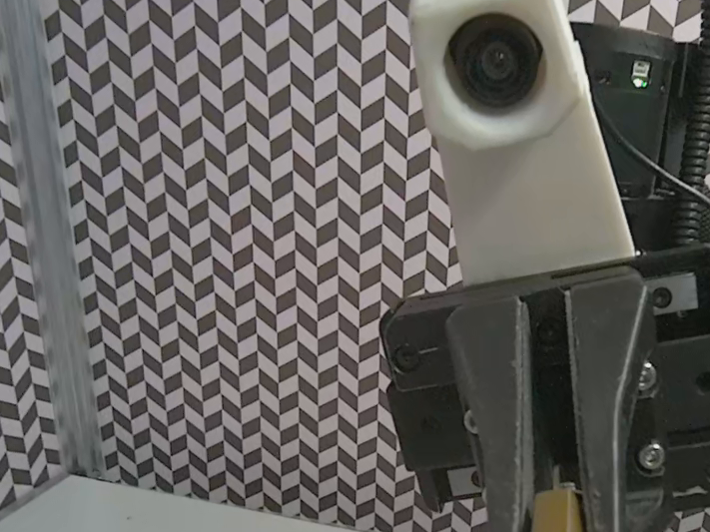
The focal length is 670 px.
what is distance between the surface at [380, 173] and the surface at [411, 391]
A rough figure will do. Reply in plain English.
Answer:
The real-world distance between the surface at [380, 173] and the surface at [411, 391] is approximately 57 cm.
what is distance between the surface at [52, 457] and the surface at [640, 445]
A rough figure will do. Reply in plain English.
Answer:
The real-world distance between the surface at [52, 457] and the surface at [640, 445] is approximately 90 cm.
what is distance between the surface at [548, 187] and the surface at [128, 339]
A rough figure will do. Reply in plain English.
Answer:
The real-world distance between the surface at [548, 187] and the surface at [128, 339] is approximately 81 cm.
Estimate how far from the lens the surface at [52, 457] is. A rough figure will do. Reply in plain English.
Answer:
Relative to the camera, the surface at [52, 457] sits at a depth of 92 cm.
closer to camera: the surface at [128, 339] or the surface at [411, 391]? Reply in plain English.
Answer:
Between the surface at [128, 339] and the surface at [411, 391], the one more in the foreground is the surface at [411, 391].
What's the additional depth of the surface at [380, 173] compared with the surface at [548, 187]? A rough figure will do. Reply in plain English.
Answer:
Behind the surface at [548, 187], at a greater camera distance, sits the surface at [380, 173], by 58 cm.
